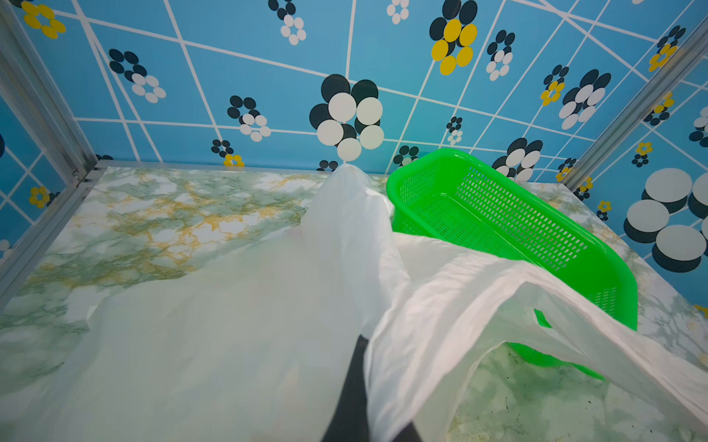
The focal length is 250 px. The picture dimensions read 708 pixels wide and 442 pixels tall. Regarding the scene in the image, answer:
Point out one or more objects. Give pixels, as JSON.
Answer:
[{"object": "green mesh basket", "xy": [597, 275]}]

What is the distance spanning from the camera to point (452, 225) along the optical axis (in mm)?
508

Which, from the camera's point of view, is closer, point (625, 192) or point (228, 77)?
point (228, 77)

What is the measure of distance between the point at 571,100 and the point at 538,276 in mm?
690

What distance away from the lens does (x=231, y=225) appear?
15.48 inches

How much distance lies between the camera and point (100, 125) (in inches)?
16.25

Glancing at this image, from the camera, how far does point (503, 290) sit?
101 millimetres

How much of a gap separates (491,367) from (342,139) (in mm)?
451

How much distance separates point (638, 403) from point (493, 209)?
328 millimetres

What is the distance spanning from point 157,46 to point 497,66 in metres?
0.590

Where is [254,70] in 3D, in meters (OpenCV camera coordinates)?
(-0.192, -0.211, 0.413)

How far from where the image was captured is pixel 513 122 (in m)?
0.606

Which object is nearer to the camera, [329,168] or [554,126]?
[329,168]

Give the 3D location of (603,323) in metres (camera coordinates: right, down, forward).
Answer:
(0.100, 0.048, 0.106)

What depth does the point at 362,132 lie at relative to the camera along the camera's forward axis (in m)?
0.533

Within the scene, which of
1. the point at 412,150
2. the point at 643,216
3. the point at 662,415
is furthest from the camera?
the point at 643,216

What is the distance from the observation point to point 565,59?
0.524 m

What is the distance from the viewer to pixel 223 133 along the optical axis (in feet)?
1.529
